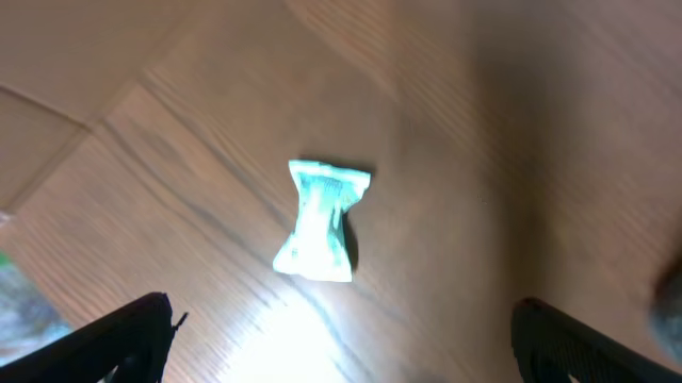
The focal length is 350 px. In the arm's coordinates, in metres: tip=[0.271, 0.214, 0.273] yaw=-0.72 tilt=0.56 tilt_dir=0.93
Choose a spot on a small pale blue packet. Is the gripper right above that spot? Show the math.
Small pale blue packet: at (311, 256)
Going straight down, the gripper lands at: (353, 249)
Offset right in the picture: about -0.041 m
Offset up in the picture: about -0.005 m
Picture right, in the arm's axes = (cos(yaw), sin(yaw)) = (cos(-0.72), sin(-0.72)) = (0.752, -0.659)
Picture up, in the arm's axes = (-sin(yaw), cos(yaw)) = (0.659, 0.752)
Move = offset right * picture right + offset up * picture up = -0.041 * (0.752, -0.659) + (-0.005) * (0.659, 0.752) = (-0.034, 0.023) m
Goal = tip + move = (0.271, 0.214) + (-0.034, 0.023) = (0.237, 0.237) m
Distance to move = sqrt((-0.034)^2 + 0.023^2) = 0.041 m
Lined up (within 0.02 m)? 0.041 >= 0.02, so no
